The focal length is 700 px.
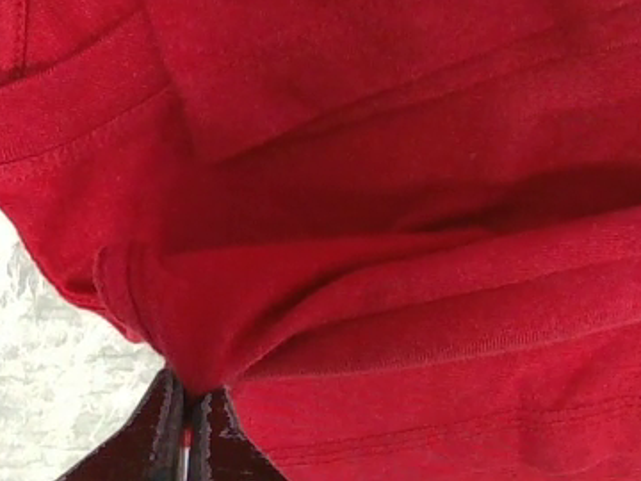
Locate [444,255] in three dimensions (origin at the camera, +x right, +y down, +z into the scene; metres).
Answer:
(0.031, 0.004, 0.182)

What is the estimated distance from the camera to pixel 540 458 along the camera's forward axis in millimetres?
225

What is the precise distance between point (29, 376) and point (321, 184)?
4.66 inches

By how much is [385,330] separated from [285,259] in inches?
1.25

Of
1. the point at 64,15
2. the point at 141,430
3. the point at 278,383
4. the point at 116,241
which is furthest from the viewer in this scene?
the point at 278,383

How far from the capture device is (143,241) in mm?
183

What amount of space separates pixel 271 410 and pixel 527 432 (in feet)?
0.262

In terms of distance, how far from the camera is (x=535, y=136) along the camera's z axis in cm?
18.8

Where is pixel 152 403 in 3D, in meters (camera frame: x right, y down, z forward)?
(-0.029, 0.028, 0.117)

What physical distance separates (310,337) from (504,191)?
0.209ft

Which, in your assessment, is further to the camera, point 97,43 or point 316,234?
point 316,234

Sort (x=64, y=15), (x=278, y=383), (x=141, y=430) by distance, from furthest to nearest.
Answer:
(x=278, y=383) > (x=64, y=15) > (x=141, y=430)

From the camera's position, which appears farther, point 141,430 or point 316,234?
point 316,234

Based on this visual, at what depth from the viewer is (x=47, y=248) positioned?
0.599 feet

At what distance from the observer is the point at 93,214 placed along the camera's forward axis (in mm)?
183

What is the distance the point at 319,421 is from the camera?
22.1cm

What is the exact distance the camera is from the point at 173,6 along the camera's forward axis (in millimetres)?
162

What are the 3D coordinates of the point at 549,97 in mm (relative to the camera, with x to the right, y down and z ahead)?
(55, -35, 184)

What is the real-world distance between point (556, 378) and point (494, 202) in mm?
62

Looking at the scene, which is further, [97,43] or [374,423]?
[374,423]

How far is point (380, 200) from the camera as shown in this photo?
191mm

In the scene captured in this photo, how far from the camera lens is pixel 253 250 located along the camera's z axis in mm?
182

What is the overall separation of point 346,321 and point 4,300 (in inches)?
4.21
